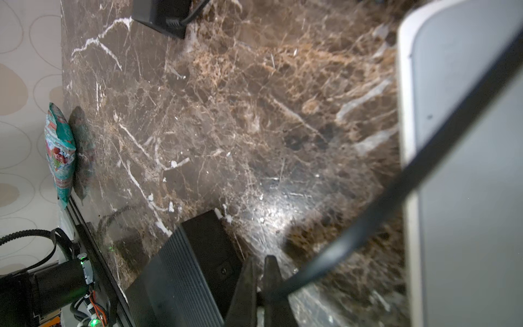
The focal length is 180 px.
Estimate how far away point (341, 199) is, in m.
0.087
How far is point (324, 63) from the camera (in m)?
0.087
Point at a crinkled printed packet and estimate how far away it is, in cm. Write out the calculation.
Pixel: (60, 145)
Endpoints: (56, 106), (67, 203)
Apparent size = √((67 - 56)² + (203 - 106)²) = 98 px
Real size ≈ 18.8 cm
Distance from the camera = focal length × real size / apparent size = 180 × 18.8 / 98 = 34.5 cm
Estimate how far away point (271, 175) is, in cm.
10.8
